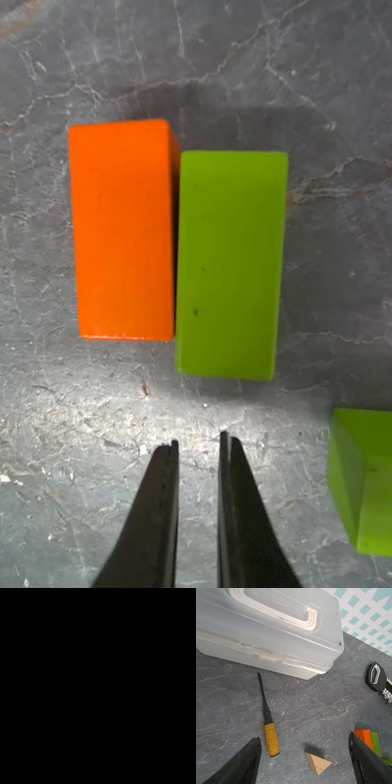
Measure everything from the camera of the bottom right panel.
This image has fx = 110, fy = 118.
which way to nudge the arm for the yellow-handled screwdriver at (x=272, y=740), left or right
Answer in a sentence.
To bring the tool in line with the yellow-handled screwdriver at (x=272, y=740), nudge it left.
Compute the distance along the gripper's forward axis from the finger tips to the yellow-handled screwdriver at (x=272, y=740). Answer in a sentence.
Along the gripper's pointing direction, the yellow-handled screwdriver at (x=272, y=740) lies ahead of the fingertips by 76 mm.
